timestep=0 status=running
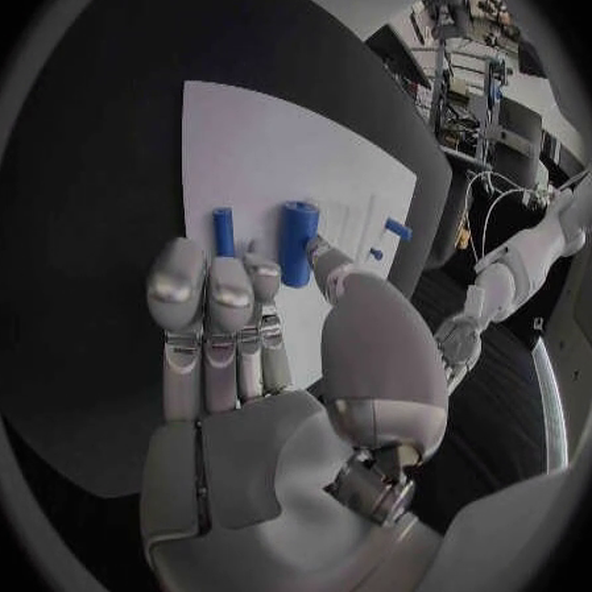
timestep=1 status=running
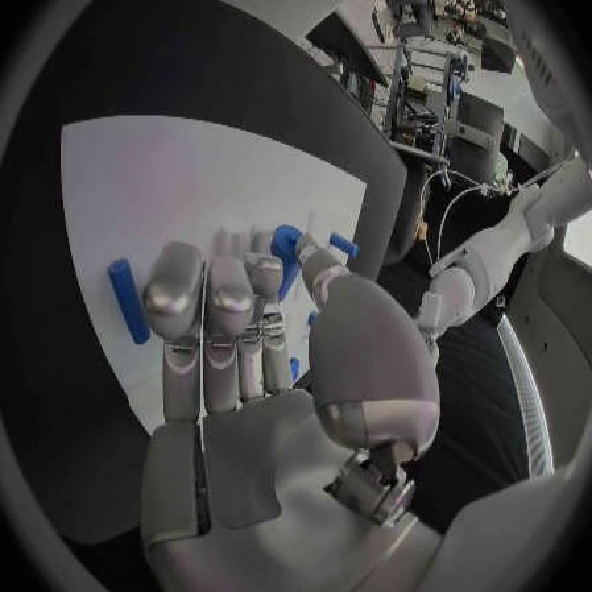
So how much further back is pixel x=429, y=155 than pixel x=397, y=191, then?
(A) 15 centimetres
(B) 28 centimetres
B

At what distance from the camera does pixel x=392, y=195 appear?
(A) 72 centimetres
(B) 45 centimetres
B

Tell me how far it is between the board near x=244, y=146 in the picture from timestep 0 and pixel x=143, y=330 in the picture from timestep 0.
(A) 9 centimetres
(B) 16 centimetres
B

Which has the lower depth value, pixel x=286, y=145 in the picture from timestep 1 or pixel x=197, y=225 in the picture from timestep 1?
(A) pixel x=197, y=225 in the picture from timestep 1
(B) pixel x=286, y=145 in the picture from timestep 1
A

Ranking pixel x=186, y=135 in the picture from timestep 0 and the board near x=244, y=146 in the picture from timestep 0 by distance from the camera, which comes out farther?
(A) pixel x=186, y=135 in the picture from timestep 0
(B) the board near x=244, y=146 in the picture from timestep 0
B

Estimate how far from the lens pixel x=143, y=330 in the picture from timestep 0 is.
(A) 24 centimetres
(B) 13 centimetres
B

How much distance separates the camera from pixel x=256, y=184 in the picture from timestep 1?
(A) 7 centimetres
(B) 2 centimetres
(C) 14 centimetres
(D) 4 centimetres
C

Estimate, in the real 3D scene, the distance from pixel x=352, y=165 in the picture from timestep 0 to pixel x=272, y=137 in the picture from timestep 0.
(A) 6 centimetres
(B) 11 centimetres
B

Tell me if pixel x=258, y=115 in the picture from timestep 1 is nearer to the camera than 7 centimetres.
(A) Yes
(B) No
B

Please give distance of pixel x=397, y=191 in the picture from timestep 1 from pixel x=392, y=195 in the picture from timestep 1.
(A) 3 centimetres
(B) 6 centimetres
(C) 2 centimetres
B

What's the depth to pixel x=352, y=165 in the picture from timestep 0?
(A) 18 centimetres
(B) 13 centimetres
A

